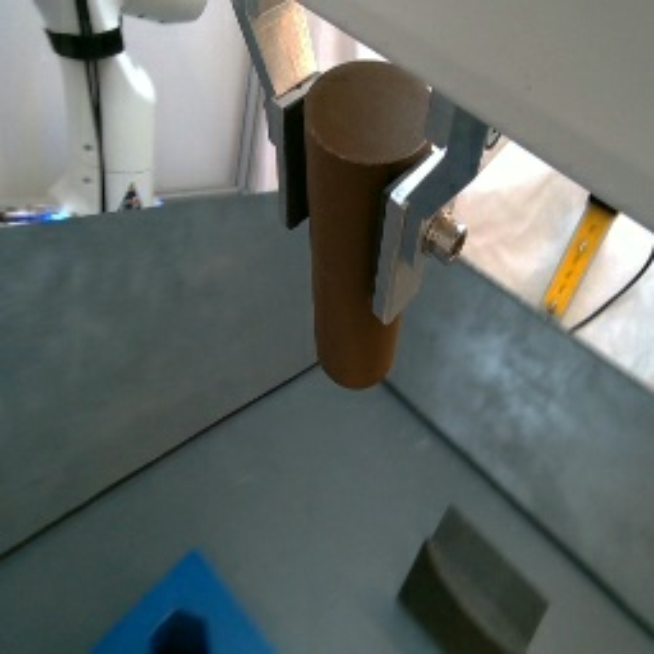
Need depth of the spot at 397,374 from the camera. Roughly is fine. It's 64cm away.
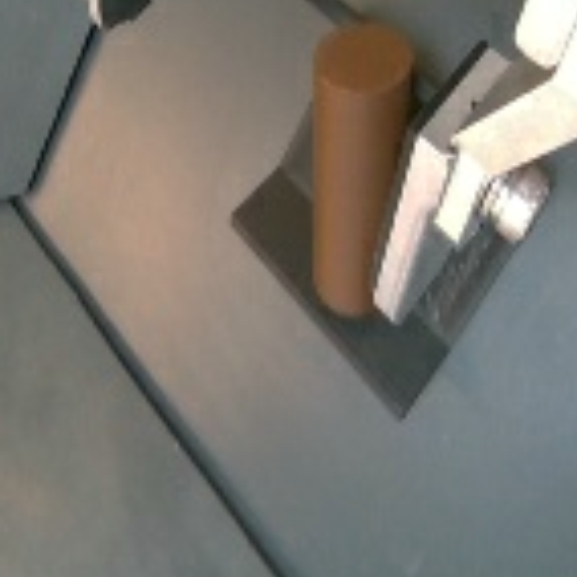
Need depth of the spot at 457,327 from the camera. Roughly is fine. It's 33cm away.
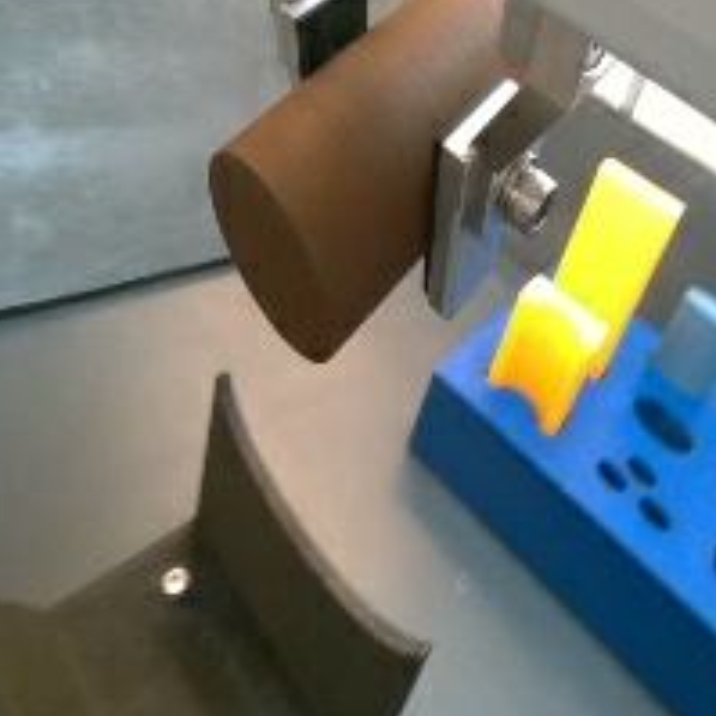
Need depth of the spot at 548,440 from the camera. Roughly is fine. It's 33cm away.
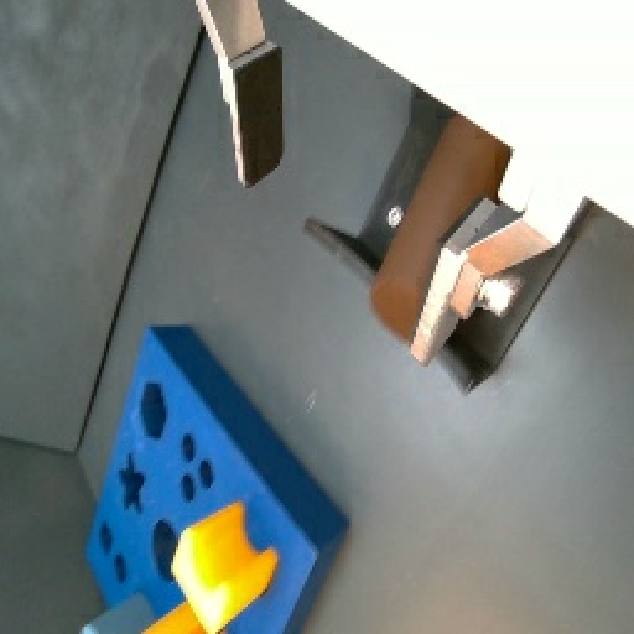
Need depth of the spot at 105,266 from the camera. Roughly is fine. It's 46cm away.
